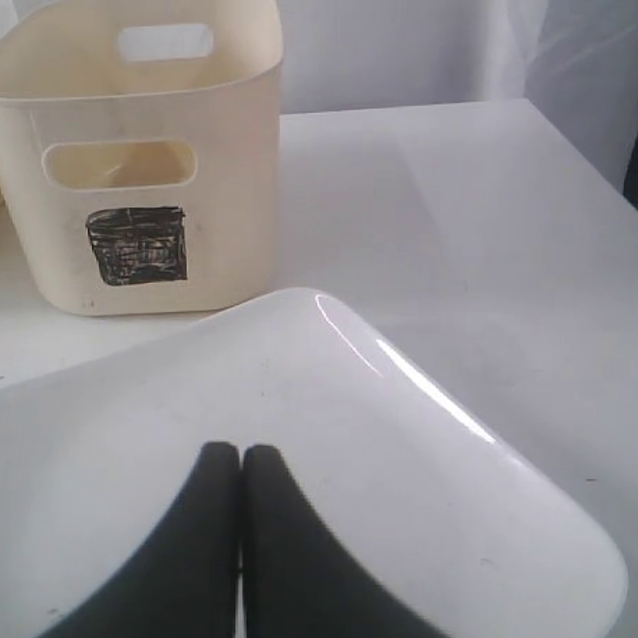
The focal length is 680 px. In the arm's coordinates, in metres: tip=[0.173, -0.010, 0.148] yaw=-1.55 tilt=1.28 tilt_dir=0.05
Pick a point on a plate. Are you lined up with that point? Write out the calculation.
Plate: pixel (71, 461)
Going straight down, the gripper lands: below the image
Error right in the image ≈ -0.092 m
Error up in the image ≈ 0.142 m
Image right, in the arm's axes = (cos(yaw), sin(yaw)) = (cos(-1.55), sin(-1.55)) = (0.021, -1.000)
Image up, in the arm's axes = (-sin(yaw), cos(yaw)) = (1.000, 0.021)
Move = error right × image right + error up × image up = -0.092 × (0.021, -1.000) + 0.142 × (1.000, 0.021) = (0.140, 0.095) m
Goal = tip + move = (0.173, -0.010) + (0.140, 0.095) = (0.313, 0.085) m
Distance to move = √(0.140² + 0.095²) = 0.169 m
Lined up (within 0.02 m)? 0.169 ≥ 0.02, so no
